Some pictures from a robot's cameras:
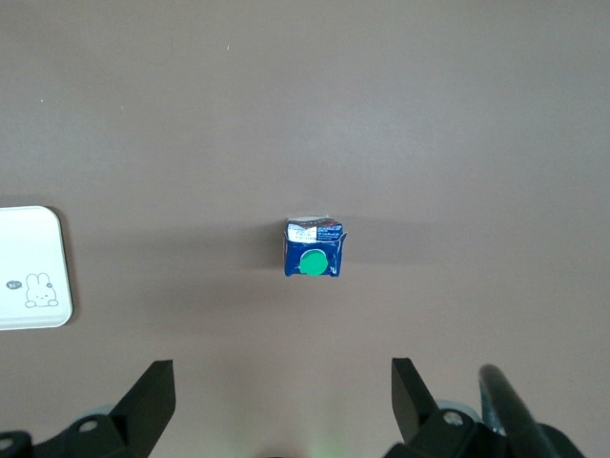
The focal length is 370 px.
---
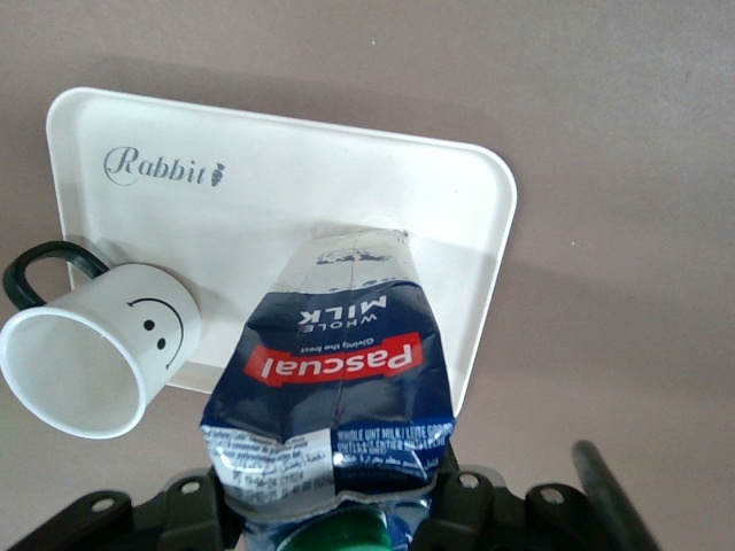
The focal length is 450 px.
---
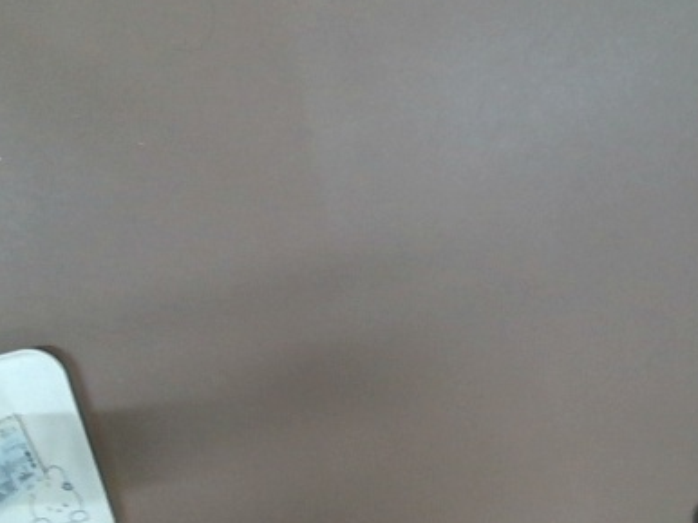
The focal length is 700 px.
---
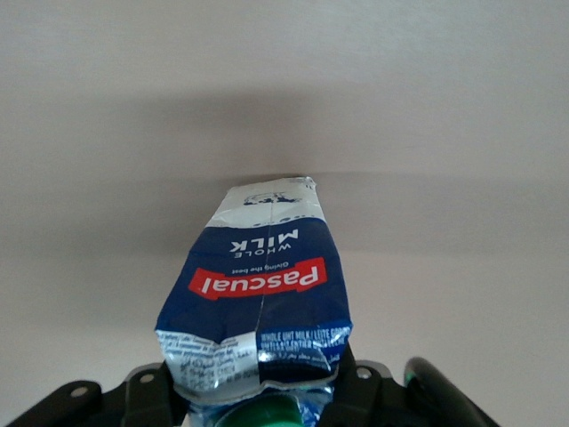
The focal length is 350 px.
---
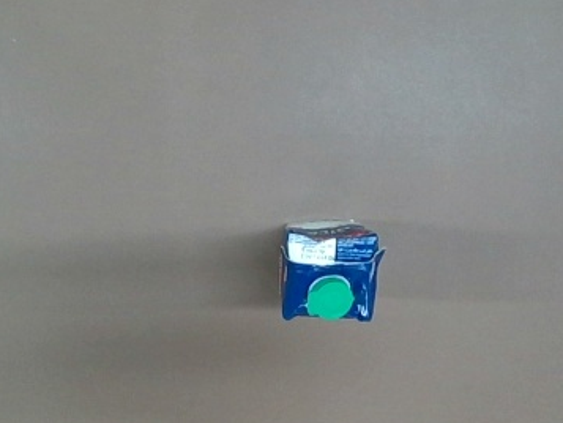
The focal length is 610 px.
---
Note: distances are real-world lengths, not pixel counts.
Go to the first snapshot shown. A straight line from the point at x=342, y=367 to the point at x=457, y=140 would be 45.5 centimeters long.
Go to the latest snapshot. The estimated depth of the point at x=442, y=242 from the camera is 63.8 centimeters.
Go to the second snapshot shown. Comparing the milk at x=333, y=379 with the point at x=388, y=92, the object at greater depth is the point at x=388, y=92.
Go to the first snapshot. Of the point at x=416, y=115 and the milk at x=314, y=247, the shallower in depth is the milk at x=314, y=247.
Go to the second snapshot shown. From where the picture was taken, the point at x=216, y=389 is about 11.8 centimeters away.
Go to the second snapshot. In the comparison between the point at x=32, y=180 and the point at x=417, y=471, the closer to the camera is the point at x=417, y=471.
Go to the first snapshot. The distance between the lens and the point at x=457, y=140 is 62.5 centimeters.
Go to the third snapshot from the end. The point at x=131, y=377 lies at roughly 67.3 centimeters from the camera.
